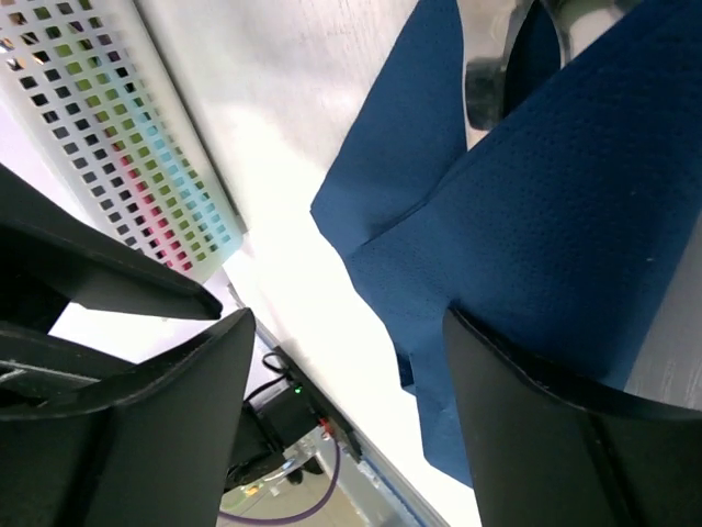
what is distance of the surface at 157,371 to the camera
In meters, please.

0.087 meters

Is the surface at 271,271 further back in the scene than the surface at 64,281? True or false?

true

Which of these is closer to the viewer: the surface at 377,373 or the surface at 279,101?

the surface at 279,101

Find the distance between the surface at 375,290 and the camera. In meters, please.

0.187 meters

